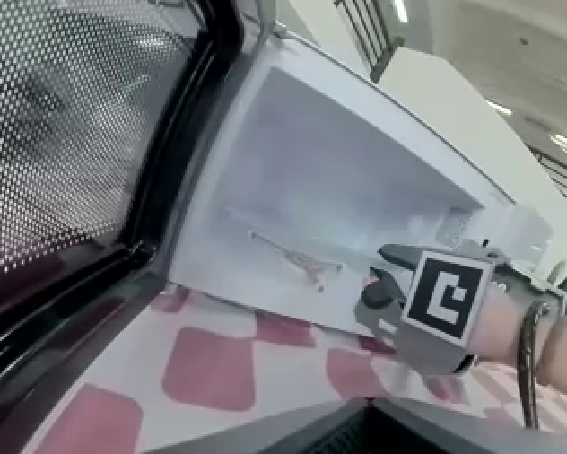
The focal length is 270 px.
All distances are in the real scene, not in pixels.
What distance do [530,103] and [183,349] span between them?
580.8cm

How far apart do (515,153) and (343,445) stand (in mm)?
3499

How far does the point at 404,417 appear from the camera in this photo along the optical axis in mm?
72

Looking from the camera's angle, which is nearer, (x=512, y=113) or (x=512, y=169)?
(x=512, y=169)

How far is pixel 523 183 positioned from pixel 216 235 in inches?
133.39

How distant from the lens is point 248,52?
18.6 cm

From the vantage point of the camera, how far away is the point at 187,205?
22.3cm

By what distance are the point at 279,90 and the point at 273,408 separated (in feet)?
0.815

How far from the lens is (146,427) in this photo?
129 millimetres

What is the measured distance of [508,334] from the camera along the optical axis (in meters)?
0.125

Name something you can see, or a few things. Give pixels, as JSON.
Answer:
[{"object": "open door", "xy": [4, 140]}]

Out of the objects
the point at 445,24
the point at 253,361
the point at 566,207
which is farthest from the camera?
the point at 445,24

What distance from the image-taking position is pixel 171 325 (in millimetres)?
220

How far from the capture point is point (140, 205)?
7.11 inches

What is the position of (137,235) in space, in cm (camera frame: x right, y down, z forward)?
(-9.8, 0.4, 18.5)

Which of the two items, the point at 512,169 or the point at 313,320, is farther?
the point at 512,169

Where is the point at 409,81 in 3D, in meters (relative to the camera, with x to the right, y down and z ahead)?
(1.442, -1.884, 2.986)

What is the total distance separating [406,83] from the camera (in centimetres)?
302.0
